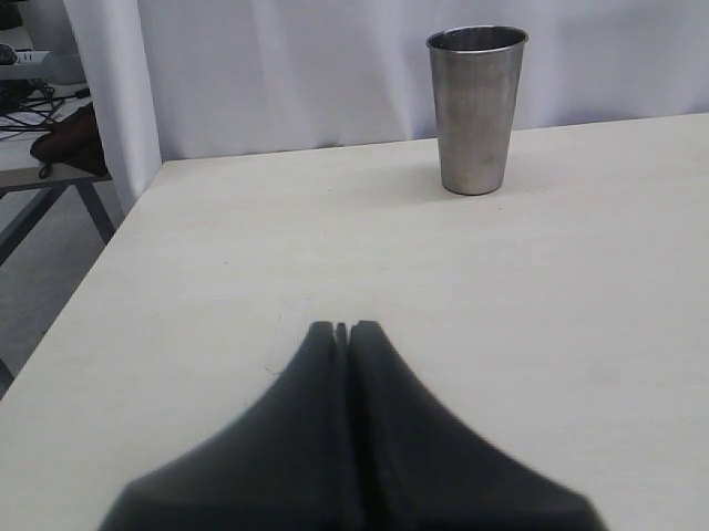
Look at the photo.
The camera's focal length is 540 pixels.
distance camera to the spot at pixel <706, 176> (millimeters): 533
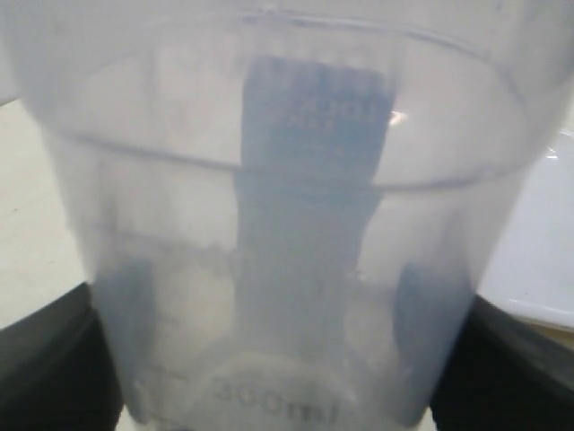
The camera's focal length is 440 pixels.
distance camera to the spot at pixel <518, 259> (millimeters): 216
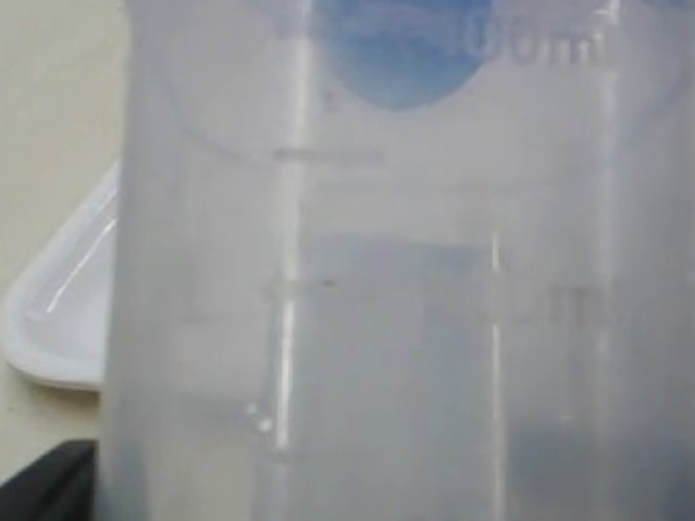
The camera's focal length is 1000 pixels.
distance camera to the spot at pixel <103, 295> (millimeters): 274
